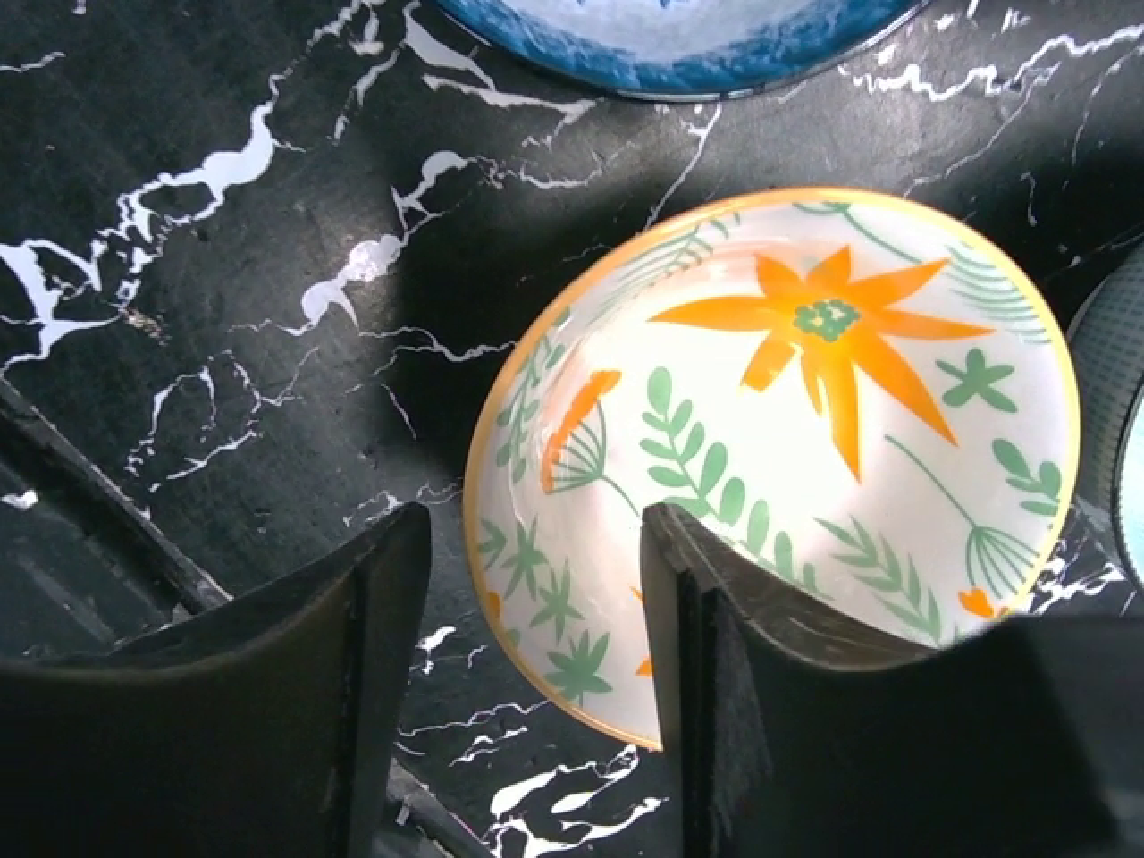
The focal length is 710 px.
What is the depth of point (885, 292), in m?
0.14
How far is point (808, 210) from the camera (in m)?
0.12
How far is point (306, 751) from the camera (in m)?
0.07
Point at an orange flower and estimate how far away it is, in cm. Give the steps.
Location: (601, 379)
Edges: (542, 479), (607, 370)
Span in pixels = √((607 - 542)² + (479 - 370)²) = 127 px
True span ≈ 3.0 cm
Distance from the camera = focal length · true span / span in pixels = 710 · 3.0 / 127 = 16.8 cm
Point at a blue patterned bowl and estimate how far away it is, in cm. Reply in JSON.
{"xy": [640, 49], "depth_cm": 11.4}
